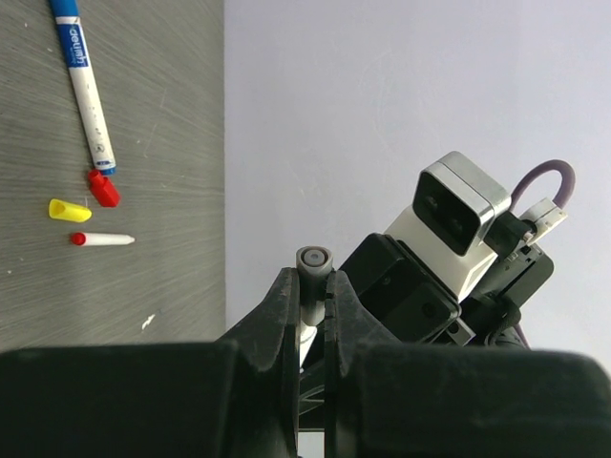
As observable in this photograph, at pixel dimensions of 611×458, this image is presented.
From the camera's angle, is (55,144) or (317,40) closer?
(55,144)

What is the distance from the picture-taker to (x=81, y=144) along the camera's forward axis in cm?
31.2

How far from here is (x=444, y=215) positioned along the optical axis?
21.6 cm

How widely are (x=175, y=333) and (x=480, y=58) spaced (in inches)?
24.94

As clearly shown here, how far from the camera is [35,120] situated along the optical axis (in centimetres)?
26.6

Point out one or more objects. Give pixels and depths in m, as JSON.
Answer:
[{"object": "yellow cap", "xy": [68, 211], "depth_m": 0.283}, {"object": "blue-ended pen", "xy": [84, 81], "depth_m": 0.297}, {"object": "red cap", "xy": [103, 188], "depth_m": 0.323}]

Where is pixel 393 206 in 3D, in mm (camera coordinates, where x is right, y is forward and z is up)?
(150, 697, 38)

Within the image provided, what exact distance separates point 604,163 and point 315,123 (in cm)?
48.8

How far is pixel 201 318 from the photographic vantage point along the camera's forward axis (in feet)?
1.910

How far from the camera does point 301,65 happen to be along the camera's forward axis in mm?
700

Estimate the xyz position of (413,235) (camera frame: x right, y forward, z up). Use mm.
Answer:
(62, 235, -4)

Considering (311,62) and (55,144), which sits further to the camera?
(311,62)

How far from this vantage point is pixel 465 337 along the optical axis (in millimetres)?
212

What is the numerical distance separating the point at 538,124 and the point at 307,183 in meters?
0.399

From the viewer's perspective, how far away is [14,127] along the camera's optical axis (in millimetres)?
250

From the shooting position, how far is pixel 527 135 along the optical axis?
0.677 metres

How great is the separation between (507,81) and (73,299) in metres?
0.696

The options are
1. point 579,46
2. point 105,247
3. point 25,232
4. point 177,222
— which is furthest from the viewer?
point 579,46
